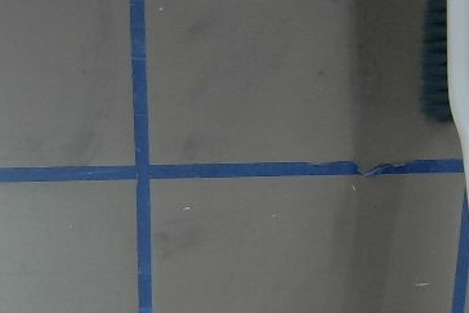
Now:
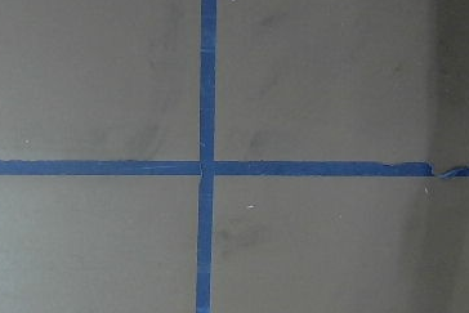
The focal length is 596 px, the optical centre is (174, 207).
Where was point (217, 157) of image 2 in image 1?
[152, 161]
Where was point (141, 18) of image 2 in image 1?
[72, 28]
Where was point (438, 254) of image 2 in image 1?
[368, 248]
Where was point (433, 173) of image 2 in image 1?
[360, 171]
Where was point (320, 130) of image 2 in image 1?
[250, 133]
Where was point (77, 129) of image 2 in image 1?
[14, 137]
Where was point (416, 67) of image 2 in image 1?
[339, 71]
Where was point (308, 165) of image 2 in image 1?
[240, 167]
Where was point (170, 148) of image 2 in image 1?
[106, 154]
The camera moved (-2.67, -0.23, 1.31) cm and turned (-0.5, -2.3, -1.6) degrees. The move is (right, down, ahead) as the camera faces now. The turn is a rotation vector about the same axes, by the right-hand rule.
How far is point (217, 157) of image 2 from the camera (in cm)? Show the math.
Match in image 1: (152, 161)
Lens distortion: small
Without the rotation = (152, 161) rotated by (0.5, 2.3, 1.6) degrees = (177, 156)
Parallax in x = 177 - 217 = -40 px
Pixels from centre = 177 - 174 = 3 px
Depth = (focal length × move right - pixels from centre × move ahead) / parallax = (596 × (-2.67) - 3 × 1.31) / (-40) = (-1591.32 - 3.93) / (-40) = -1595.25 / (-40) = 39.9 cm
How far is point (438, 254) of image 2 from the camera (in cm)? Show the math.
Match in image 1: (368, 248)
Lens distortion: small
Without the rotation = (368, 248) rotated by (0.5, 2.3, 1.6) degrees = (394, 249)
Parallax in x = 394 - 438 = -44 px
Pixels from centre = 394 - 174 = 220 px
Depth = (focal length × move right - pixels from centre × move ahead) / parallax = (596 × (-2.67) - 220 × 1.31) / (-44) = (-1591.32 - 288.2) / (-44) = -1879.52 / (-44) = 42.7 cm
